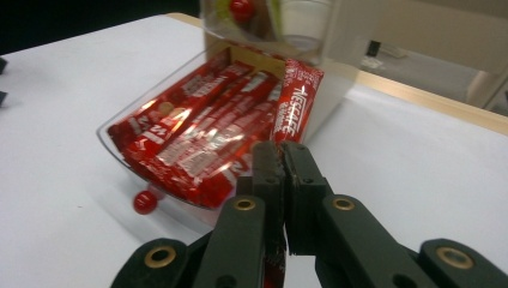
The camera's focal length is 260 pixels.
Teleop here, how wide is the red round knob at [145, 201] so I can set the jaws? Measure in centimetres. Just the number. 1.5
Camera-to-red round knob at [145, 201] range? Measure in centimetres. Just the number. 18.2
